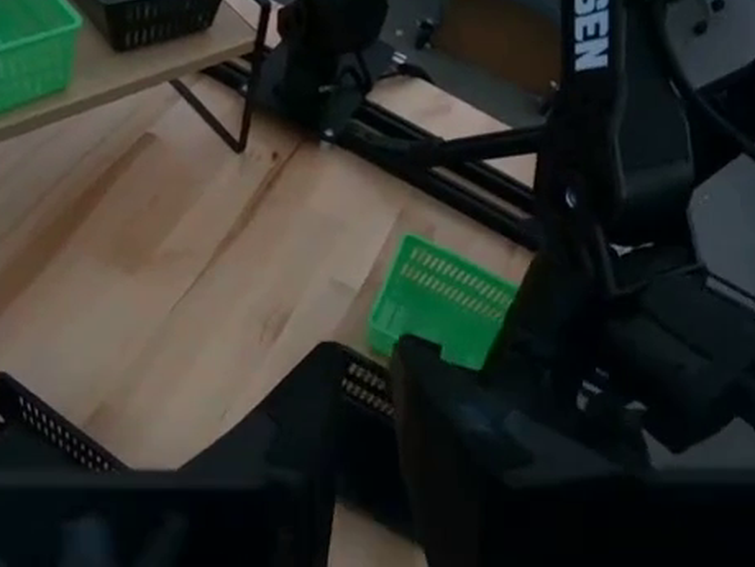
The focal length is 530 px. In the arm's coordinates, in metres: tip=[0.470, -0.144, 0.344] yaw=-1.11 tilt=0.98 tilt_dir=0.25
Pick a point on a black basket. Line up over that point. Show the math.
Black basket: pixel (146, 9)
Spot straight below the gripper: (199, 559)
Gap right in the picture ≈ -0.101 m
Gap up in the picture ≈ 0.326 m
Picture right, in the arm's axes = (cos(yaw), sin(yaw)) = (cos(-1.11), sin(-1.11)) = (0.445, -0.896)
Picture up, in the arm's axes = (-sin(yaw), cos(yaw)) = (0.896, 0.445)
Move = gap right × picture right + gap up × picture up = -0.101 × (0.445, -0.896) + 0.326 × (0.896, 0.445) = (0.247, 0.236) m
New position = tip + move = (0.470, -0.144) + (0.247, 0.236) = (0.717, 0.092) m
Length of the move = √(0.247² + 0.236²) = 0.342 m
Lined up before moving (within 0.02 m)? 0.342 ≥ 0.02, so no
